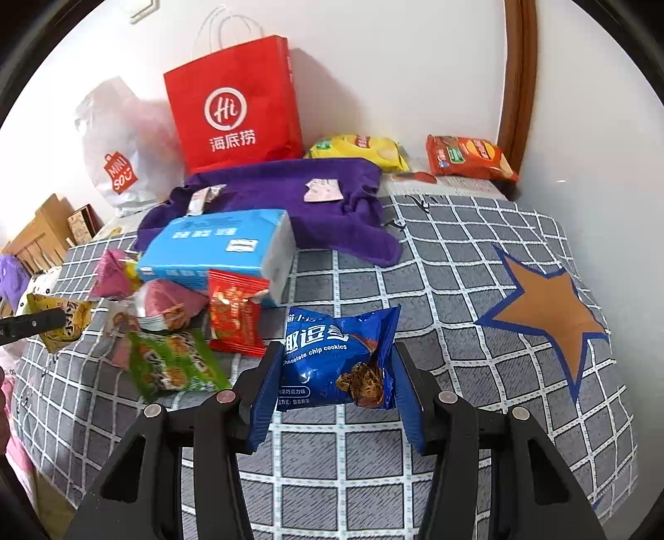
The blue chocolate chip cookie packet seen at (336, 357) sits 10.5 cm from the camera.
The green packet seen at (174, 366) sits 15.0 cm from the camera.
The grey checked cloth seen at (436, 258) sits 25.9 cm from the camera.
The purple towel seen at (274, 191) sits 38.9 cm from the camera.
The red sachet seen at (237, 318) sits 18.7 cm from the camera.
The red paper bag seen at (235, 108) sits 34.2 cm from the camera.
